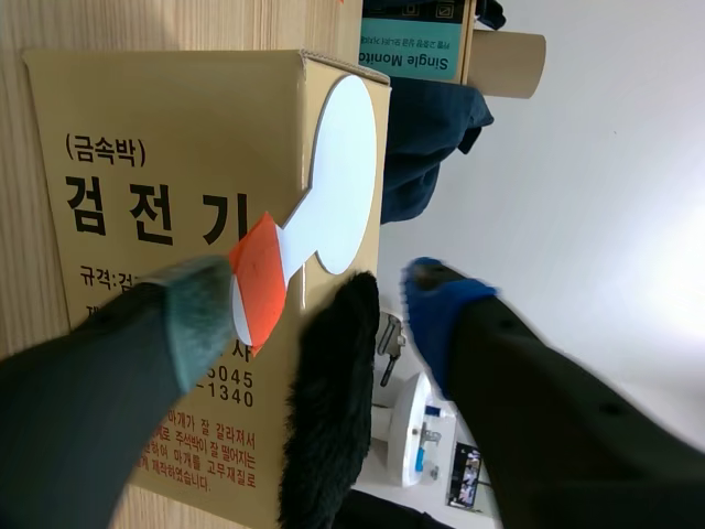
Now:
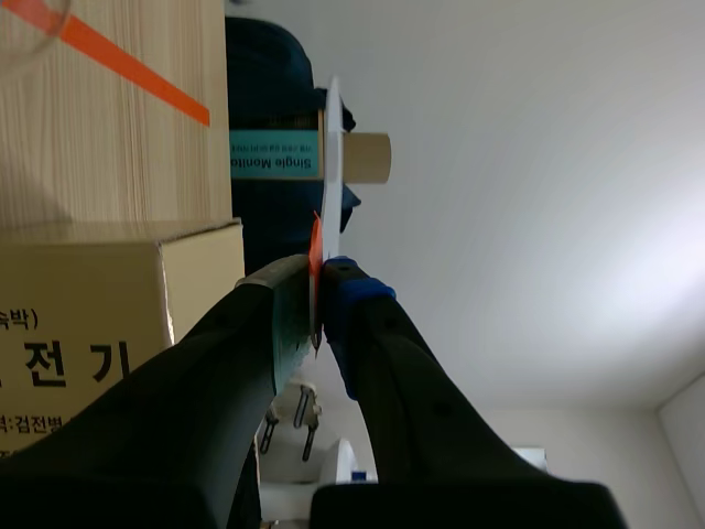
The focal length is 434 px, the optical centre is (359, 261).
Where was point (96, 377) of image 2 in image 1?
[207, 238]
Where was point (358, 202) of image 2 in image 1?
[490, 120]
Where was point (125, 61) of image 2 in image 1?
out of view
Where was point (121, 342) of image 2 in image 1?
[241, 194]
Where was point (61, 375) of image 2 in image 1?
[167, 230]
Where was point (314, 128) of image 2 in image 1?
[457, 21]
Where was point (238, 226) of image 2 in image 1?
[386, 87]
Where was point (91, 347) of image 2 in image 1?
[204, 198]
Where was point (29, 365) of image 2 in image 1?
[133, 212]
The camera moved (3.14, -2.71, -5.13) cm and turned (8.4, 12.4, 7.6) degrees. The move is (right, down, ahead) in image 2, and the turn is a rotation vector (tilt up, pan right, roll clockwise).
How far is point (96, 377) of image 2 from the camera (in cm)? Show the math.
In image 1: (207, 238)
Lens distortion: small
Without the rotation = (207, 238) rotated by (-8.4, -12.4, -7.6) degrees = (92, 332)
Parallax in y = 332 - 377 = -45 px
Pixels from centre = 332 - 261 = 71 px
Depth = (focal length · move down - pixels from centre · move ahead) / parallax = (434 · (-2.71) - 71 · (-5.13)) / (-45) = (-1176.14 - (-364.23)) / (-45) = -811.91 / (-45) = 18.0 cm
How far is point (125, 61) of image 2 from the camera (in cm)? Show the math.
In image 1: out of view, so can't triangulate
Depth ≈ 32.0 cm
